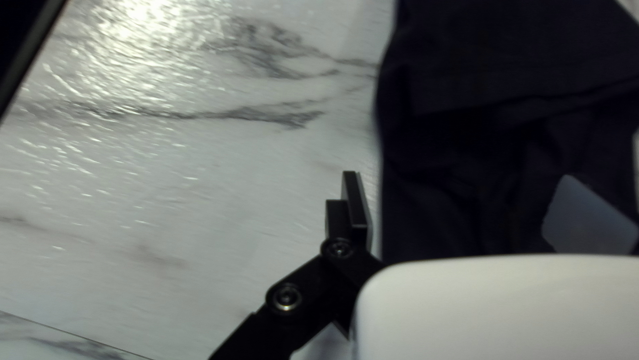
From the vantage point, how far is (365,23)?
0.235 metres

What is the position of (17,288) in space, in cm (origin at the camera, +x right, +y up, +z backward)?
(-15.7, -5.7, -18.9)

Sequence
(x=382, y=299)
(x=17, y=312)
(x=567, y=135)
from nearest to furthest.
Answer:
1. (x=382, y=299)
2. (x=17, y=312)
3. (x=567, y=135)

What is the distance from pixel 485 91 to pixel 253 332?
0.190m

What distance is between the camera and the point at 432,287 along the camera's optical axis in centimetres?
7.4

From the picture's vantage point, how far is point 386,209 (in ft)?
0.743

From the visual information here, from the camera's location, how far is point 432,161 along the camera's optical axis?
221 mm

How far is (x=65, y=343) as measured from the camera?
191mm

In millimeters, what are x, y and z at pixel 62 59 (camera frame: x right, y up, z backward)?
(-140, 70, -199)

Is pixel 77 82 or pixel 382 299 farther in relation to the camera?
pixel 77 82

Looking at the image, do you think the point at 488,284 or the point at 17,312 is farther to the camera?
the point at 17,312

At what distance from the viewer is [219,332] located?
0.677 ft

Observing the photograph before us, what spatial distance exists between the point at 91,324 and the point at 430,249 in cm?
20.1

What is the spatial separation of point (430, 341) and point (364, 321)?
13 millimetres

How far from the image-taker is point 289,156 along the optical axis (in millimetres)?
220

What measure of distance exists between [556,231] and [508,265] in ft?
0.291

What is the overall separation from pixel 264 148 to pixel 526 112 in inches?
6.25

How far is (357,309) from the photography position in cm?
7.6

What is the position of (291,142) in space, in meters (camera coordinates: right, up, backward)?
(-0.012, 0.025, -0.221)

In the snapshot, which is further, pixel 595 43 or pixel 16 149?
pixel 595 43

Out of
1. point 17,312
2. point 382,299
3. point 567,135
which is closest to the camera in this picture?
point 382,299

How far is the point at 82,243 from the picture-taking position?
196 millimetres
